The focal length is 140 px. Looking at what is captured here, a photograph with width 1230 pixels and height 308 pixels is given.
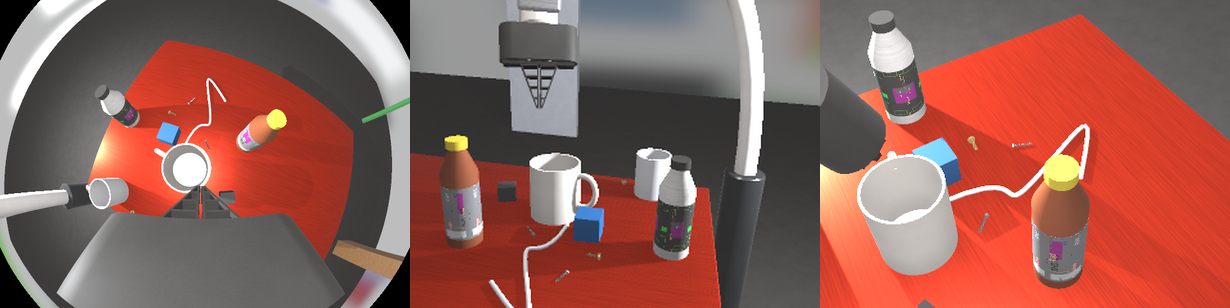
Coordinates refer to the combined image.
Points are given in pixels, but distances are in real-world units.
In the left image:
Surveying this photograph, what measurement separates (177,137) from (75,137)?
1333 mm

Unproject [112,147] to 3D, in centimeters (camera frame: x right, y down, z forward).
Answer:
(-26.3, -1.9, 33.8)

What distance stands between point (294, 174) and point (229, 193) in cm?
21.5

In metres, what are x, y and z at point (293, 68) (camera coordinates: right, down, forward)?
(0.987, -0.951, 1.149)

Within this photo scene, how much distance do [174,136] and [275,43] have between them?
1.869m

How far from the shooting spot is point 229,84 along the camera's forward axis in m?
0.380

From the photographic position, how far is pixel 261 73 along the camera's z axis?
39.4 centimetres

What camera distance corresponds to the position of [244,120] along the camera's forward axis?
0.364 m

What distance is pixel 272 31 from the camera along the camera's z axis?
1257mm

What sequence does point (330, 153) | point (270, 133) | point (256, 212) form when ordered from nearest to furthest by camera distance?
point (270, 133), point (256, 212), point (330, 153)

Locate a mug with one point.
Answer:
(185,166)

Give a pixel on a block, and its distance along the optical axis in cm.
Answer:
(227, 196), 30.4 cm

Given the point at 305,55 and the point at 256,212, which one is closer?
the point at 256,212

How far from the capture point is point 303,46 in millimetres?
1260

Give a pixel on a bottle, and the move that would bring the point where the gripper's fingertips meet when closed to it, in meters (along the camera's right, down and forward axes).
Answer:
(261, 131), offset (0.100, -0.076, 0.073)

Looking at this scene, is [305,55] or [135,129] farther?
[305,55]

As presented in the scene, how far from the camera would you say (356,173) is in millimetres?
1013

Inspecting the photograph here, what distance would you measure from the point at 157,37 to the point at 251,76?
148.2 cm

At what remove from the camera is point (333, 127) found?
0.382 metres

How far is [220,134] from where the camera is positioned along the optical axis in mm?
355
